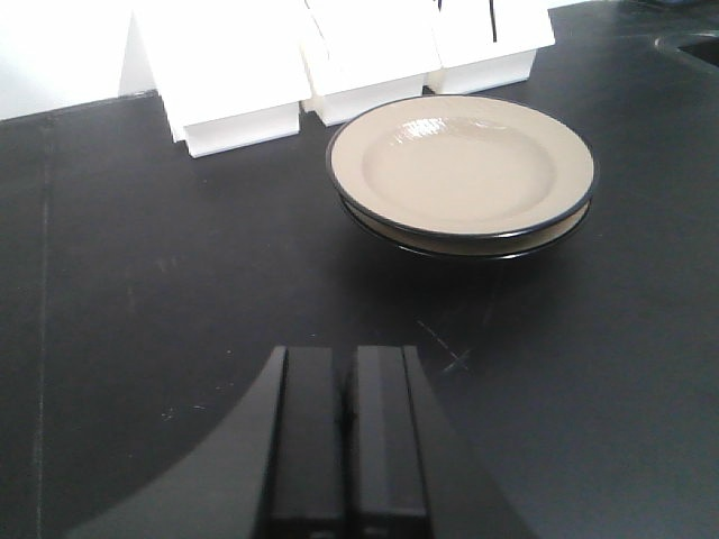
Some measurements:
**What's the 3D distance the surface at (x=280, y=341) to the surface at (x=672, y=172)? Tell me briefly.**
About 42.4 centimeters apart.

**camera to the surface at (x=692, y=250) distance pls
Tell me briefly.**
46.9 centimeters from the camera.

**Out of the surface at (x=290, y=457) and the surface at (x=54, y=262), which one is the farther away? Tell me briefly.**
The surface at (x=54, y=262) is deeper.

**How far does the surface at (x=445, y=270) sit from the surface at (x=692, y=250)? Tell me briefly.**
20.7 centimeters

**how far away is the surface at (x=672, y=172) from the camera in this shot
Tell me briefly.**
The camera is 55.6 centimeters from the surface at (x=672, y=172).

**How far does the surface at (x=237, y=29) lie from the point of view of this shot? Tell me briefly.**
73.1 centimeters, roughly.

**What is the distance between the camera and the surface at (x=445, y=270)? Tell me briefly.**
The depth is 47.0 centimeters.

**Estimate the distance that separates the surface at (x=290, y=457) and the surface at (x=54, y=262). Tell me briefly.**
Looks like 49.0 centimeters.

